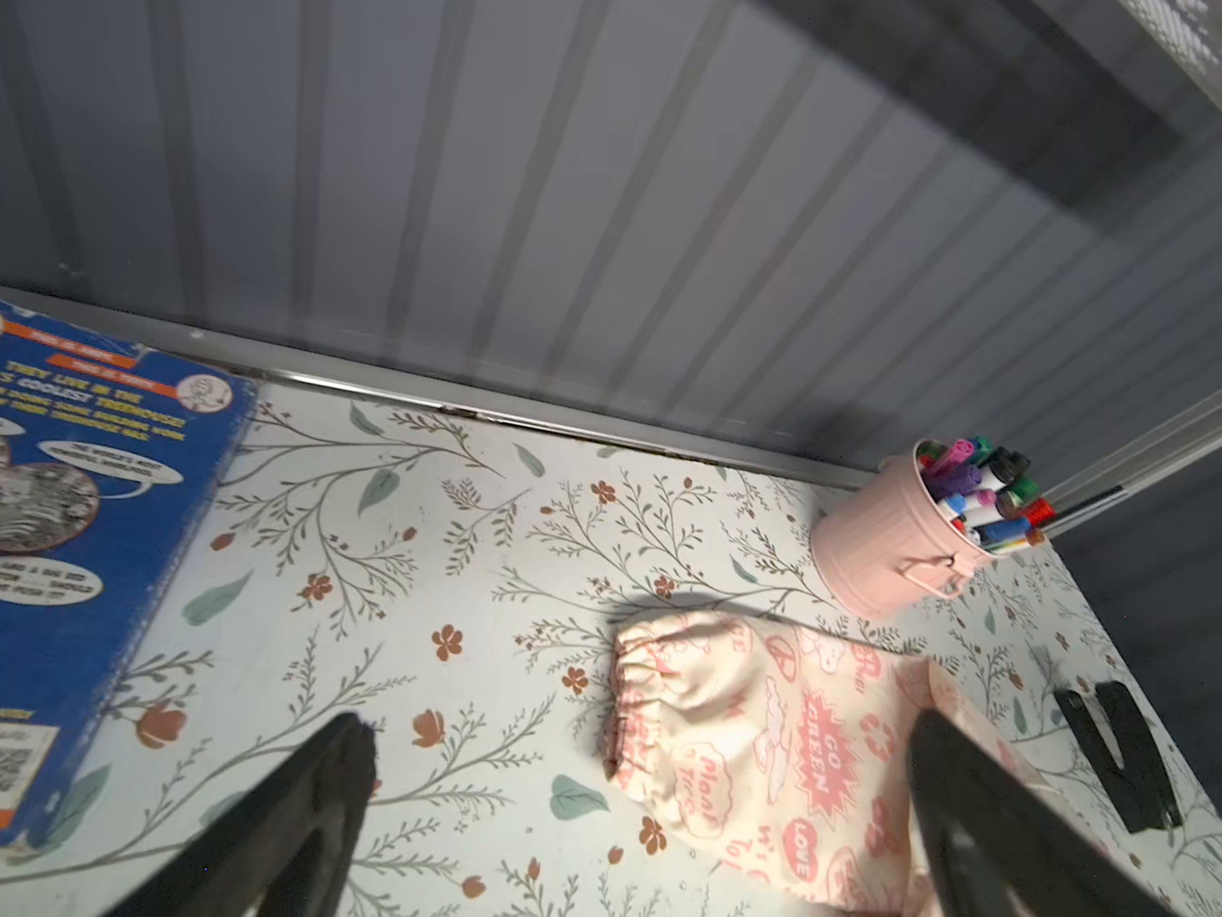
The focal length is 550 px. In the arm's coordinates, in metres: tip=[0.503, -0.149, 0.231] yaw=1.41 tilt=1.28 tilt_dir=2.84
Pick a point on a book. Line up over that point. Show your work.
Book: at (20, 549)
Where the gripper would land: (416, 893)
Error right in the image ≈ -0.181 m
Error up in the image ≈ 0.087 m
Image right, in the arm's axes = (cos(yaw), sin(yaw)) = (cos(1.41), sin(1.41)) = (0.160, 0.987)
Image up, in the arm's axes = (-sin(yaw), cos(yaw)) = (-0.987, 0.160)
Move = error right * image right + error up * image up = -0.181 * (0.160, 0.987) + 0.087 * (-0.987, 0.160) = (-0.115, -0.165) m
Goal = tip + move = (0.503, -0.149) + (-0.115, -0.165) = (0.388, -0.314) m
Length of the move = sqrt((-0.115)^2 + (-0.165)^2) = 0.201 m
Lined up before the move (within 0.02 m)? 0.201 >= 0.02, so no
